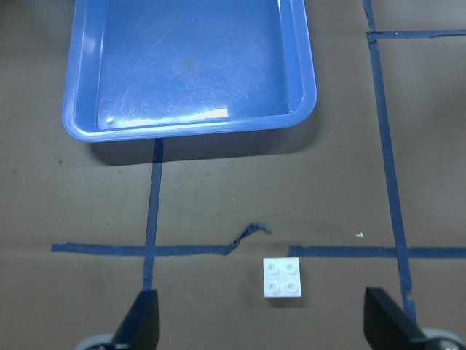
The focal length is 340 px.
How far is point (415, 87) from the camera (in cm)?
36.5
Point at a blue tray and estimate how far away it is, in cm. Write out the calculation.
Location: (161, 68)
Edges: (68, 71), (313, 71)
Apparent size = 313 − 68 = 245 px
Real size ≈ 26.6 cm
Distance = focal length × real size ÷ apparent size = 340 × 26.6 ÷ 245 = 36.9 cm
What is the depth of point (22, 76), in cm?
41.1
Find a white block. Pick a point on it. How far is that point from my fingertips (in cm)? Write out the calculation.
Where the fingertips would meet: at (259, 297), depth ≈ 16.0 cm
White block: at (282, 280), depth ≈ 29.6 cm
Forward = object depth − fingertip depth = 29.6 − 16.0 = 13.6 cm
Right of the fingertips ≈ 3.0 cm
Down from the fingertips ≈ 3.4 cm
Distance = √(forward² + right² + down²) = √(13.6² + 3.0² + 3.4²) = 14.3 cm
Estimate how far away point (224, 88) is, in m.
0.38
